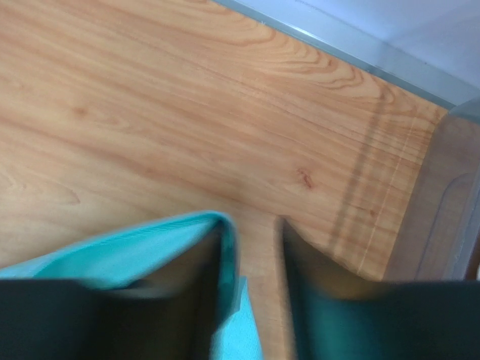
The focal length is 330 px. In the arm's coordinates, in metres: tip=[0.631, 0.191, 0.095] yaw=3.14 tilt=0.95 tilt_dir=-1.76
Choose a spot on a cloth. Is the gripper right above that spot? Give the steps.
Cloth: pixel (107, 261)
Spot straight below the gripper: (229, 211)
Gap right in the image: about -0.075 m
Gap up in the image: about -0.029 m
Image right, in the arm's axes = (cos(yaw), sin(yaw)) = (cos(3.14), sin(3.14)) = (-1.000, 0.002)
Image up, in the arm's axes = (-sin(yaw), cos(yaw)) = (-0.002, -1.000)
Move = gap right * image right + gap up * image up = -0.075 * (-1.000, 0.002) + (-0.029) * (-0.002, -1.000) = (0.075, 0.029) m
Goal = tip + move = (0.631, 0.191) + (0.075, 0.029) = (0.706, 0.220) m
Distance to move = sqrt(0.075^2 + 0.029^2) = 0.080 m
Lined up (within 0.02 m)? 0.080 >= 0.02, so no
